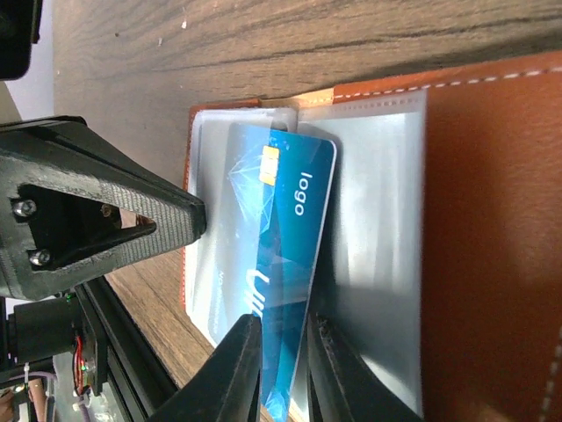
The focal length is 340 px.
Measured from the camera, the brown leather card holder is 7.0cm away.
